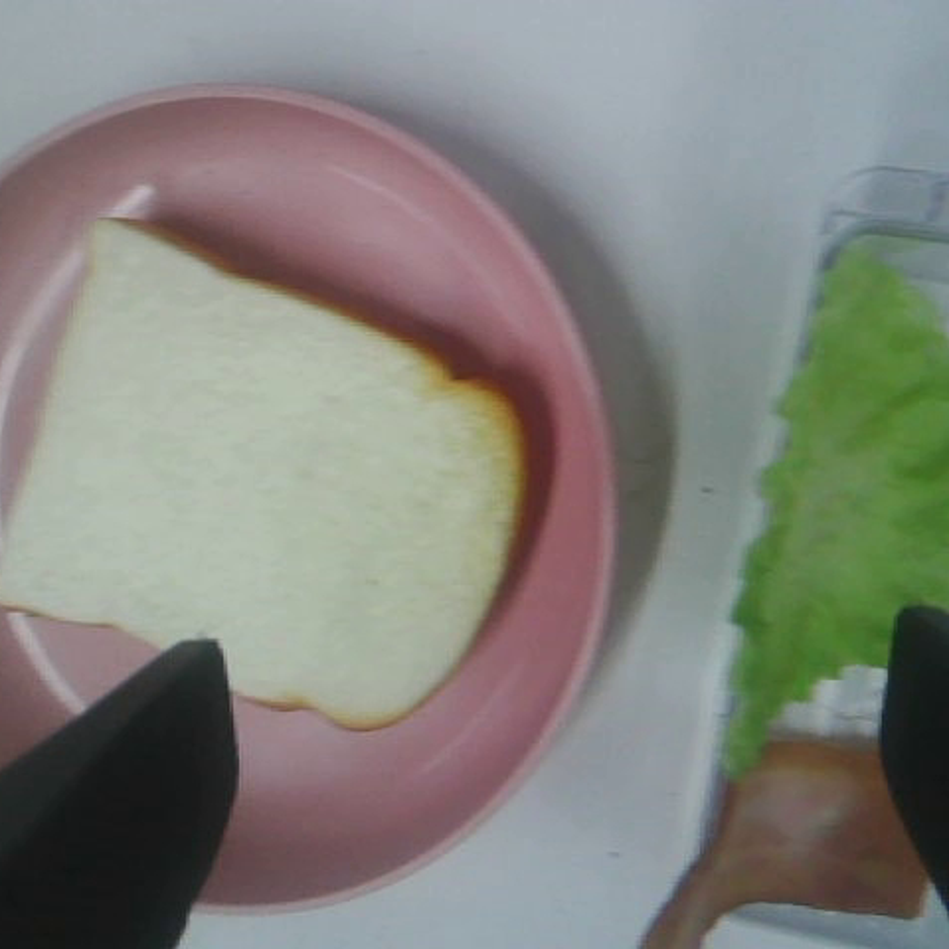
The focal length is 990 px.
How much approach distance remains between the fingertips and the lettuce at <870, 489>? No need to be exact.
approximately 12 centimetres
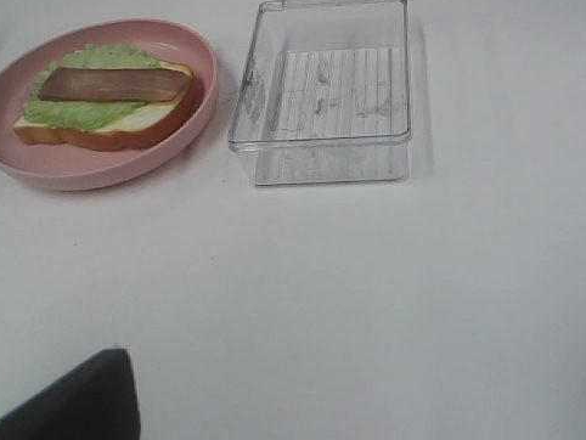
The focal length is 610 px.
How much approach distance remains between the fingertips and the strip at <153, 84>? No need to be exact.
approximately 42 centimetres
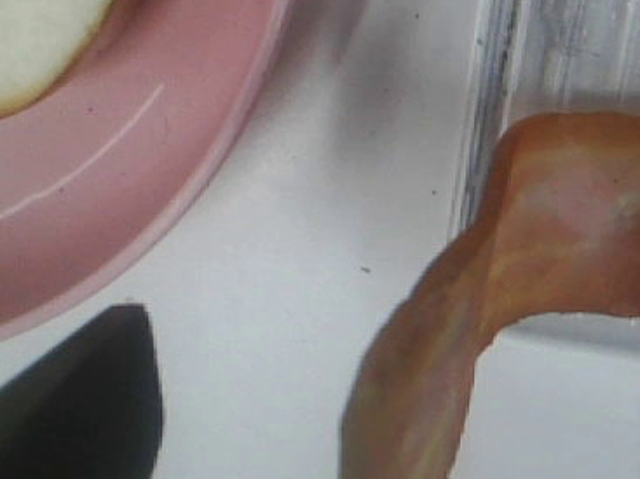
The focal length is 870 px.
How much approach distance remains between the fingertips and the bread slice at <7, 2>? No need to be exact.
approximately 5 centimetres
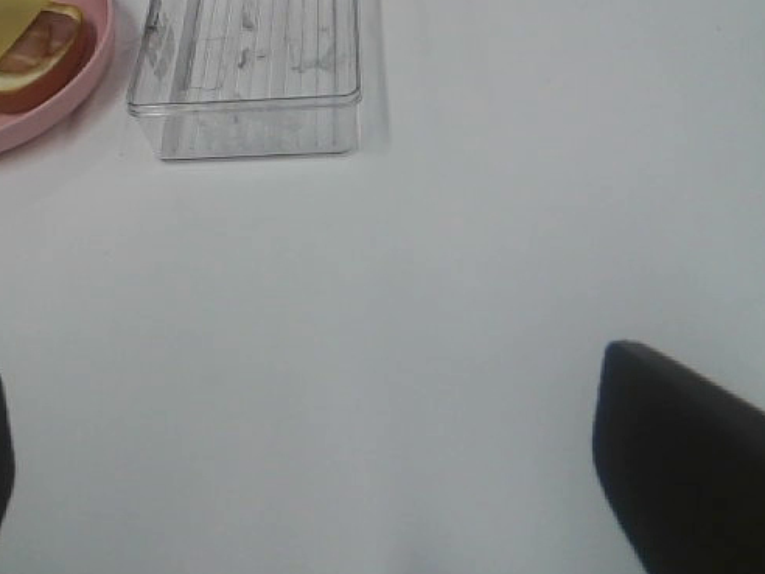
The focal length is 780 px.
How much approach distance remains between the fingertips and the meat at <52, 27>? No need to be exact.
approximately 42 centimetres
